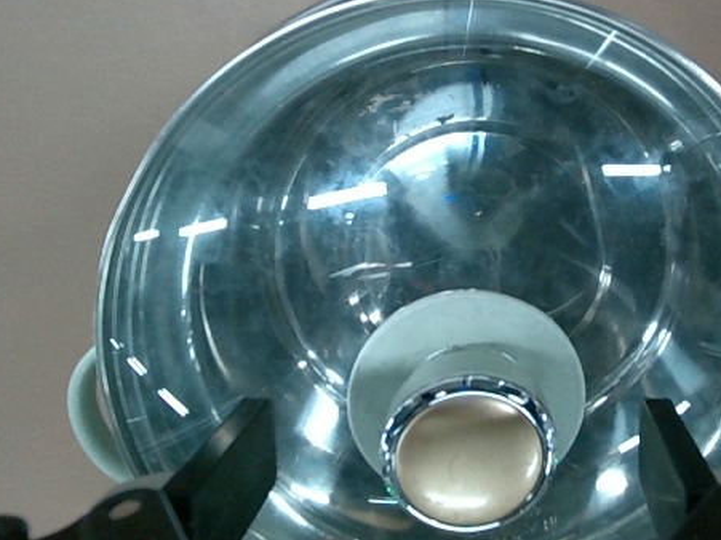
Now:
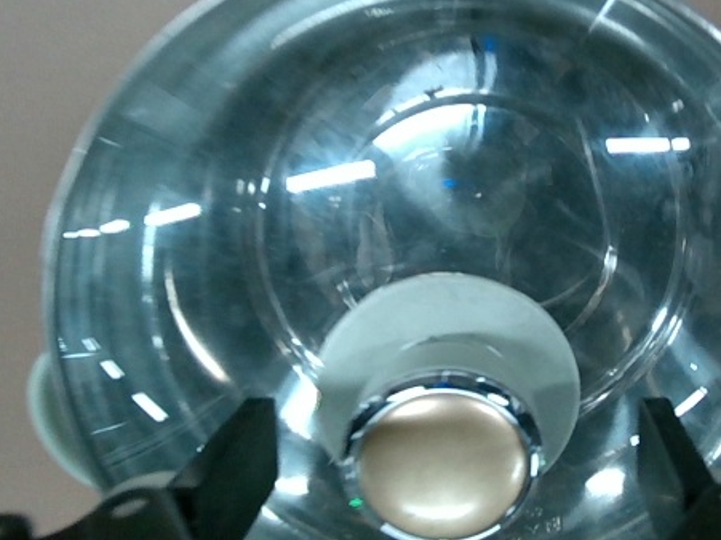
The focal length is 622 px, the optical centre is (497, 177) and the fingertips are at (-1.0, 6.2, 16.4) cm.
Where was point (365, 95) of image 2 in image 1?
[380, 121]
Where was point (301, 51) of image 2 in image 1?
[324, 86]
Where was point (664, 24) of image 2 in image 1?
[655, 65]
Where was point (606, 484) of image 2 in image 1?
[606, 484]
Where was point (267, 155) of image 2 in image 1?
[288, 177]
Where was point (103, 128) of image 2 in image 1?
[158, 156]
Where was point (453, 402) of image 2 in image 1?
[480, 402]
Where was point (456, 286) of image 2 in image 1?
[479, 301]
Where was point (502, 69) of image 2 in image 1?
[508, 99]
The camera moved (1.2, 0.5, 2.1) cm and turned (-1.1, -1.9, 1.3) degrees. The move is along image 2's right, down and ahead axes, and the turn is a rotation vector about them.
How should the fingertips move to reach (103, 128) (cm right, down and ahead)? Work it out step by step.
Match in image 1: (158, 156)
Lens distortion: small
Without the rotation = (158, 156) rotated by (1.1, 1.9, -1.3) degrees = (184, 152)
Shift in x = 184 − 103 = 81 px
Pixels from centre = 184 − 497 = -313 px
Depth = (focal length × move right − pixels from centre × move ahead) ÷ shift = (622 × 1.2 − (-313) × 2.1) ÷ 81 = (746.4 − (-657.3)) ÷ 81 = 1403.7 ÷ 81 = 17.3 cm
Right of the camera = (x − centre x) × depth ÷ focal length = (103 − 497) × 17.3 ÷ 622 = -11.0 cm
Down from the camera = (y − centre y) × depth ÷ focal length = (128 − 177) × 17.3 ÷ 622 = -1.4 cm
Offset = (right, down, depth) − fingertips = (-11.0, -1.4, 17.3) − (-1.0, 6.2, 16.4) = (-10.0, -7.6, 0.9) cm
Between the fingers? no
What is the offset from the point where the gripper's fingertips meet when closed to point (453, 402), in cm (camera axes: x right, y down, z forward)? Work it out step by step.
Match in image 1: (480, 402)
Lens distortion: small
Without the rotation = (480, 402) rotated by (1.1, 1.9, -1.3) degrees = (506, 389)
Shift in x = 506 − 453 = 53 px
Pixels from centre = 506 − 497 = 9 px
Depth = (focal length × move right − pixels from centre × move ahead) ÷ shift = (622 × 1.2 − 9 × 2.1) ÷ 53 = (746.4 − 18.9) ÷ 53 = 727.5 ÷ 53 = 13.7 cm
Right of the camera = (x − centre x) × depth ÷ focal length = (453 − 497) × 13.7 ÷ 622 = -1.0 cm
Down from the camera = (y − centre y) × depth ÷ focal length = (402 − 177) × 13.7 ÷ 622 = 5.0 cm
Offset = (right, down, depth) − fingertips = (-1.0, 5.0, 13.7) − (-1.0, 6.2, 16.4) = (0.0, -1.2, -2.7) cm
Between the fingers? maybe
